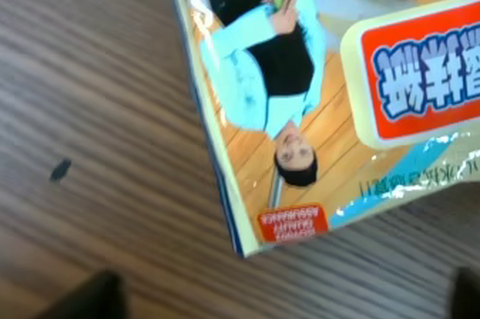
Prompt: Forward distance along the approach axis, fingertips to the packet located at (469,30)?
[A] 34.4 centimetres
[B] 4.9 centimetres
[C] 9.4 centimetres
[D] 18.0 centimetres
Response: [C]

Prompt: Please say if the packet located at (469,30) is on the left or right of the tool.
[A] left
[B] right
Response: [B]

